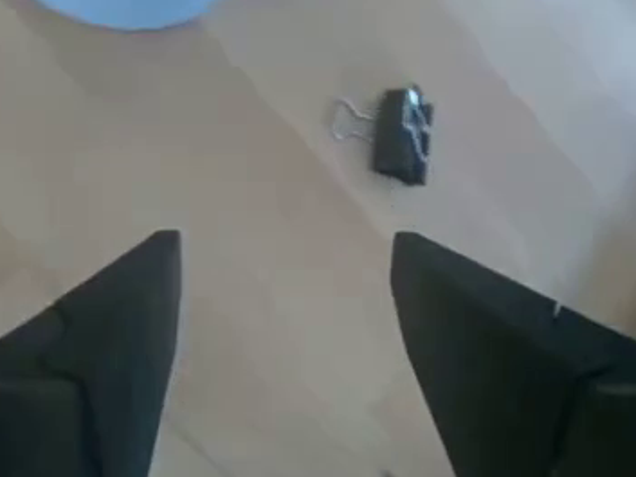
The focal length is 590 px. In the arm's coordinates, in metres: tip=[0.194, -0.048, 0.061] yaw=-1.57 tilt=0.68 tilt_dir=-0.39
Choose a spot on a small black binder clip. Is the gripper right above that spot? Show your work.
Small black binder clip: at (399, 137)
Where the gripper would land: (201, 282)
Error right in the image: about 0.072 m
Error up in the image: about 0.054 m
Image right, in the arm's axes = (cos(yaw), sin(yaw)) = (cos(-1.57), sin(-1.57)) = (0.001, -1.000)
Image up, in the arm's axes = (-sin(yaw), cos(yaw)) = (1.000, 0.001)
Move = error right * image right + error up * image up = 0.072 * (0.001, -1.000) + 0.054 * (1.000, 0.001) = (0.054, -0.072) m
New position = tip + move = (0.194, -0.048) + (0.054, -0.072) = (0.248, -0.120) m
Distance to move = sqrt(0.054^2 + (-0.072)^2) = 0.090 m
Lined up (within 0.02 m)? 0.090 >= 0.02, so no
